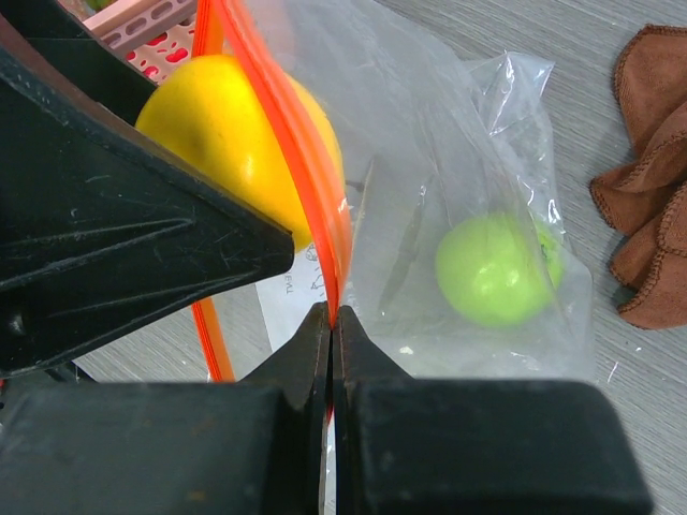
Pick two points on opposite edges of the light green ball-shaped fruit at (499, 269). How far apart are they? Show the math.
Actual size ≈ 8.2 cm
Edges: (499, 214), (499, 325)
Apparent size = 325 - 214 = 111 px
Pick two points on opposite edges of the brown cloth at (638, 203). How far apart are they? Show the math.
Actual size ≈ 21.5 cm
Edges: (638, 33), (638, 325)
Apparent size = 325 - 33 = 292 px
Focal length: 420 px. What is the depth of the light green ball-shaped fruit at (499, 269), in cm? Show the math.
Depth = focal length · actual size / apparent size = 420 · 8.2 / 111 = 31.0 cm
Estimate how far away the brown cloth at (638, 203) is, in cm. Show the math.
Depth = focal length · actual size / apparent size = 420 · 21.5 / 292 = 30.9 cm
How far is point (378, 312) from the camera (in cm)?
33.6
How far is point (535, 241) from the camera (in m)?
0.298
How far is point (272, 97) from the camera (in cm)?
11.8
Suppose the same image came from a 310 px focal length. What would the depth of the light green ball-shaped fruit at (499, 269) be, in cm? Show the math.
Depth = focal length · actual size / apparent size = 310 · 8.2 / 111 = 22.9 cm
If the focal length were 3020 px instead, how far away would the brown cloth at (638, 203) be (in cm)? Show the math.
Depth = focal length · actual size / apparent size = 3020 · 21.5 / 292 = 222.4 cm
